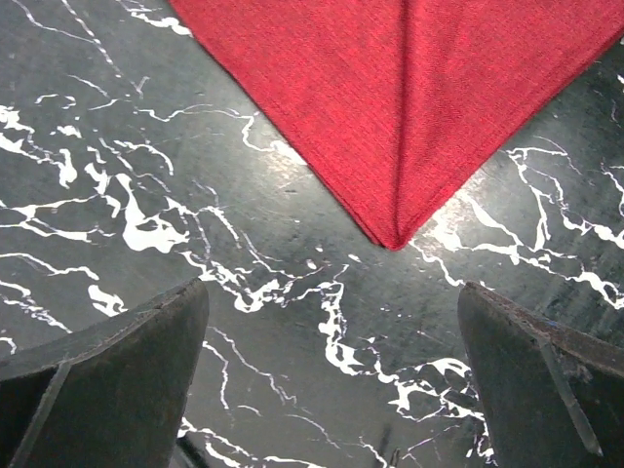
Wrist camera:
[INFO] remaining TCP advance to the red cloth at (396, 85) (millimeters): 164
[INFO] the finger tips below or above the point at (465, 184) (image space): below
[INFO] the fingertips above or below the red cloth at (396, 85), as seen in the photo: below
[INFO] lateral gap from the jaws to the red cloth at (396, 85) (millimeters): right 39
